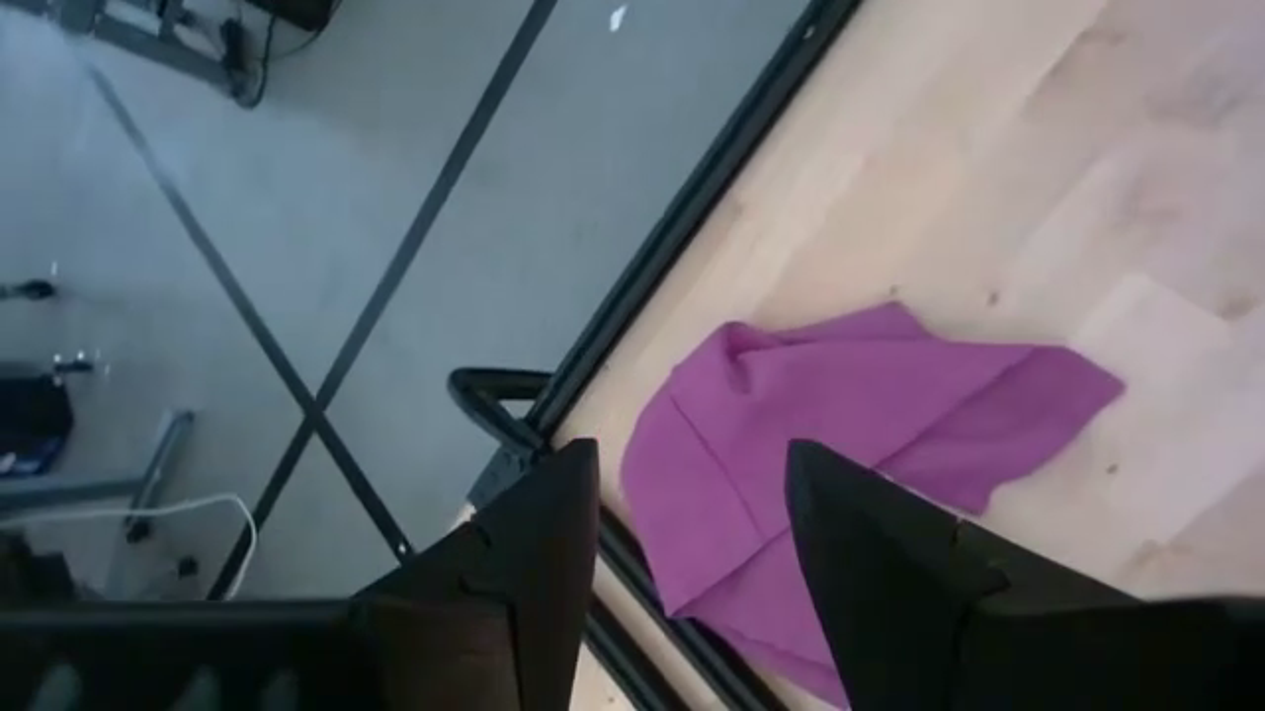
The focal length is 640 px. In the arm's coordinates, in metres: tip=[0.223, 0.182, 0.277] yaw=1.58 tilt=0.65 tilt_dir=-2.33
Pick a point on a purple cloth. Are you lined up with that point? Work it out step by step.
Purple cloth: pixel (951, 413)
Spot straight below the gripper: (896, 435)
Gap right in the picture ≈ 0.026 m
Gap up in the picture ≈ 0.012 m
Picture right, in the arm's axes = (cos(yaw), sin(yaw)) = (cos(1.58), sin(1.58)) = (-0.009, 1.000)
Picture up, in the arm's axes = (-sin(yaw), cos(yaw)) = (-1.000, -0.009)
Move = gap right × picture right + gap up × picture up = 0.026 × (-0.009, 1.000) + 0.012 × (-1.000, -0.009) = (-0.012, 0.026) m
Goal = tip + move = (0.223, 0.182) + (-0.012, 0.026) = (0.211, 0.208) m
Distance to move = √((-0.012)² + 0.026²) = 0.029 m
Lined up (within 0.02 m)? 0.029 ≥ 0.02, so no
